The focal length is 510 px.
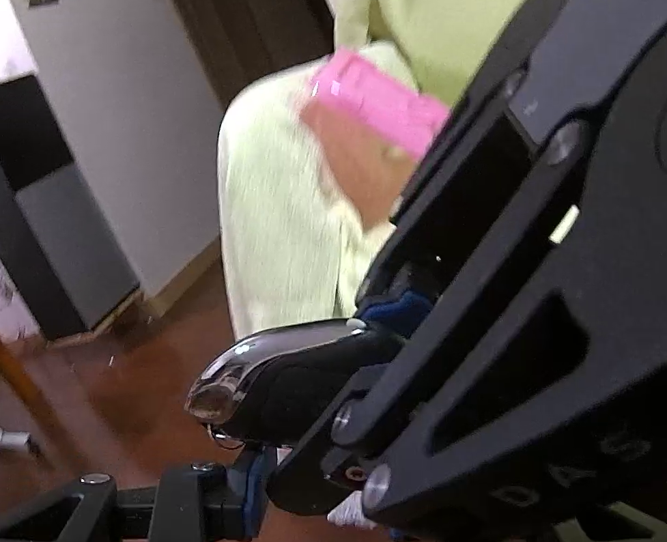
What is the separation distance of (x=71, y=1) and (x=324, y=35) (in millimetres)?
1814

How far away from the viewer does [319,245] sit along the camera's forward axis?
0.403m

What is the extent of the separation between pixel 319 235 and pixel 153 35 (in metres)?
2.148

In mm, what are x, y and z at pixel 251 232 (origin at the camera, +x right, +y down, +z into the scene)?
(-64, -31, 396)

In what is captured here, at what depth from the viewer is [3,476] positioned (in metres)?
1.157

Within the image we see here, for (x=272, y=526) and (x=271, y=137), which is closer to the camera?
(x=271, y=137)

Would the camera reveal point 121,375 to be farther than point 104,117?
No

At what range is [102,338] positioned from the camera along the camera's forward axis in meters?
1.828

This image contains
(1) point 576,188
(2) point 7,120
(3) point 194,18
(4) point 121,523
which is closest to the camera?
(1) point 576,188

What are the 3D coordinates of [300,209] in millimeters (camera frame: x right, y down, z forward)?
(-26, -49, 404)

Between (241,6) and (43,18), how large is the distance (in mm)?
1520

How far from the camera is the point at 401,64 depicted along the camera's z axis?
2.781ft

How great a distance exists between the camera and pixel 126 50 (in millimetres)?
1907

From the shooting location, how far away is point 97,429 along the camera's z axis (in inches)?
47.35

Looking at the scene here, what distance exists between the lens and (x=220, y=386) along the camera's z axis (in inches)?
4.17

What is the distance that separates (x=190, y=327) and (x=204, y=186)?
866mm

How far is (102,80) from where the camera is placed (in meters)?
1.762

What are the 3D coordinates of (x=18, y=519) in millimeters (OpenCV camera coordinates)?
(-57, 43, 71)

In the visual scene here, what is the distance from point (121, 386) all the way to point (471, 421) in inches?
58.77

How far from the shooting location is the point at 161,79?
6.842 ft

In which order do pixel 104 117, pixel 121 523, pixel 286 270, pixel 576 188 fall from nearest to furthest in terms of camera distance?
pixel 576 188 → pixel 121 523 → pixel 286 270 → pixel 104 117

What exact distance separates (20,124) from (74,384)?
34.93 inches

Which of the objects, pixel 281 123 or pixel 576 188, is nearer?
pixel 576 188
